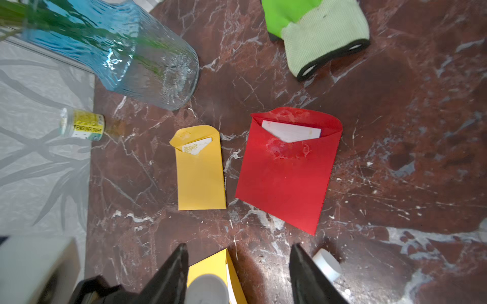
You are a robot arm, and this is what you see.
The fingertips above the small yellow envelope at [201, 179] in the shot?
No.

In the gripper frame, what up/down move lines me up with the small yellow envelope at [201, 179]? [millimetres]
Down by 77 millimetres.

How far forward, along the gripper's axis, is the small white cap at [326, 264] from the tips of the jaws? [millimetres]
38 millimetres.

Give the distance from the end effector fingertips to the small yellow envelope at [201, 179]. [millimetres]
201 millimetres.

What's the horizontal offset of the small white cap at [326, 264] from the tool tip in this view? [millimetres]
Right by 83 millimetres.

